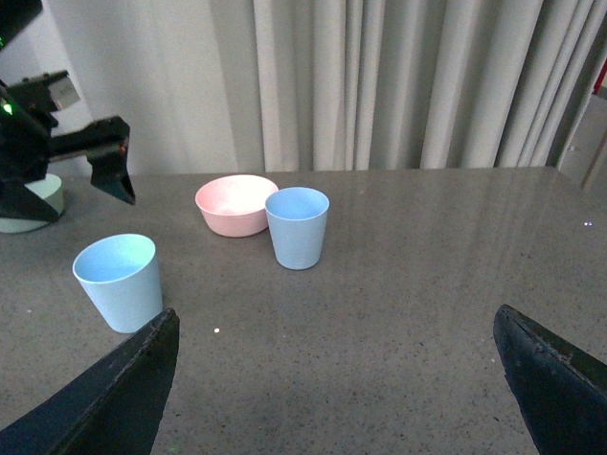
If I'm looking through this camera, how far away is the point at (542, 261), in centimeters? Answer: Depth: 49.1 cm.
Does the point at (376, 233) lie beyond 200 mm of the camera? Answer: yes
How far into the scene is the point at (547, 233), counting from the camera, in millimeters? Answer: 547 mm.
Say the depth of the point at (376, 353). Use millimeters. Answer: 371 mm.
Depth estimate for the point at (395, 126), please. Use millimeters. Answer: It's 692 mm away.
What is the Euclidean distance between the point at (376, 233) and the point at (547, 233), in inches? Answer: They're about 9.7 in apart.
